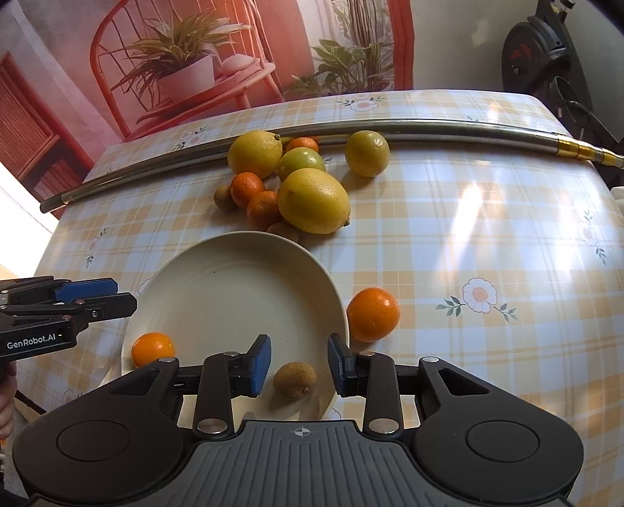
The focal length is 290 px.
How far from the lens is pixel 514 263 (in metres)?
0.199

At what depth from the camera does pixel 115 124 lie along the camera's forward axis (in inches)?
21.26

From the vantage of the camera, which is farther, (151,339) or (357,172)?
(357,172)

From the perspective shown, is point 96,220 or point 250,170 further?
point 96,220

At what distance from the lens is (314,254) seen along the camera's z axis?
0.253 metres

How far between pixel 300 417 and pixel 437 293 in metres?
0.138

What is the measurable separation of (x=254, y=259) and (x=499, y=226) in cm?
22.7

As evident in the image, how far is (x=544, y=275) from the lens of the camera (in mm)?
185

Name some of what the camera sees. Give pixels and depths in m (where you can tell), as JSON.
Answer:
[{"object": "metal pole", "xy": [429, 127], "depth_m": 0.269}, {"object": "brown kiwi-like fruit", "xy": [295, 379], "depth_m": 0.180}, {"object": "small orange", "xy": [153, 348], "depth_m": 0.210}, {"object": "greenish citrus", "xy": [301, 164]}, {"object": "plate", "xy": [218, 273], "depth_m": 0.261}]

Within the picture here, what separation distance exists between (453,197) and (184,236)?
28.4 centimetres

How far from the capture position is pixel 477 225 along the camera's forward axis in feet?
0.739

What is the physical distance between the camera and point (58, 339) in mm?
131

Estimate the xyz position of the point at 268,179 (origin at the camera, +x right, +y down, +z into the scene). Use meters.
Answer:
(-0.033, -0.106, 0.315)

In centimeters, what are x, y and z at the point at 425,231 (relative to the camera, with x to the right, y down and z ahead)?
(11.1, -3.7, 23.7)

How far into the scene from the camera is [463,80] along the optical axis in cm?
97.8

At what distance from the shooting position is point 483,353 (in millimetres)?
176

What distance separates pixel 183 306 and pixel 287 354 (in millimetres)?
112

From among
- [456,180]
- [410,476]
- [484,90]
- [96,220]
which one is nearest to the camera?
[410,476]
